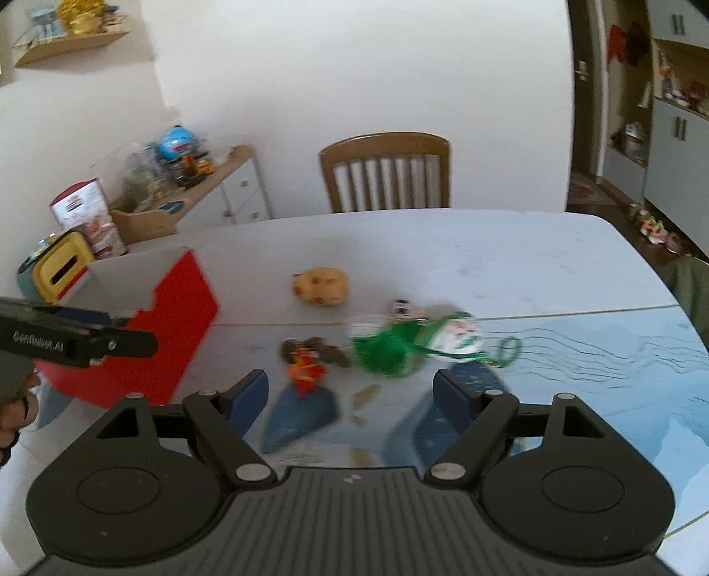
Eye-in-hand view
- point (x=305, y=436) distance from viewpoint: 11.4 in
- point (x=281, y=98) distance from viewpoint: 41.5 in
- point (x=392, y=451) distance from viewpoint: 10.5 in
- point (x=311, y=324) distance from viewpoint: 16.2 in
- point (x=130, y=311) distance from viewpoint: 19.8 in
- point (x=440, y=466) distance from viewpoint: 2.3 in
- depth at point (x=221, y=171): 41.2 in
